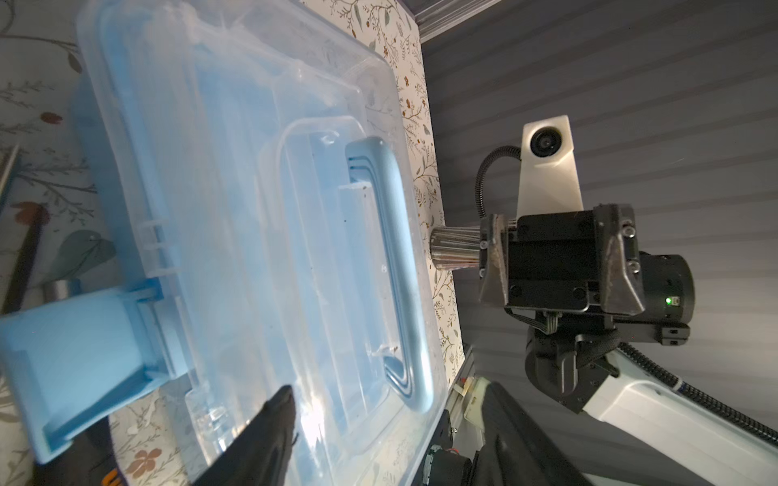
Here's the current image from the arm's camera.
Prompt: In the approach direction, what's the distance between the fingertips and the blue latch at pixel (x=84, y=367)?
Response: 1.9 centimetres

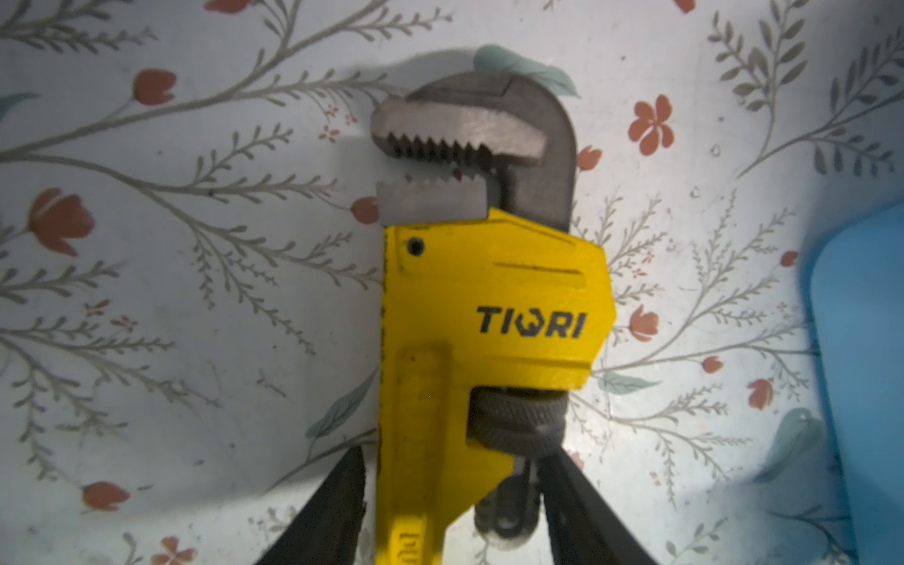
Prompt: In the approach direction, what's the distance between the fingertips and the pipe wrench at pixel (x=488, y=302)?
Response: 0.6 centimetres

